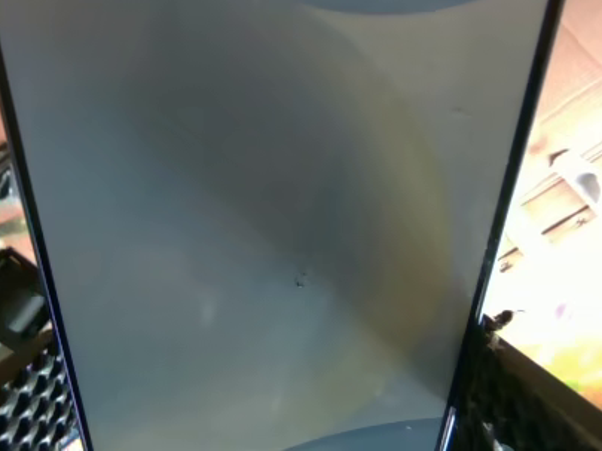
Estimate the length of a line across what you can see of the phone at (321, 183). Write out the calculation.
Physical span ≈ 7.4 cm
Endpoints: (21, 183), (513, 183)
Span in the image = 513 − 21 = 492 px
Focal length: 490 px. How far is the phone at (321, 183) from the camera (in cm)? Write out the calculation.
Depth = focal length × physical span / span in the image = 490 × 7.4 / 492 = 7.4 cm
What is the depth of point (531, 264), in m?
1.013
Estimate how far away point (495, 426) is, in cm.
8.4
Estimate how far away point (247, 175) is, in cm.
7.2
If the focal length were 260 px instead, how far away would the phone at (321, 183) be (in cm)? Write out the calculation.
Depth = focal length × physical span / span in the image = 260 × 7.4 / 492 = 3.9 cm
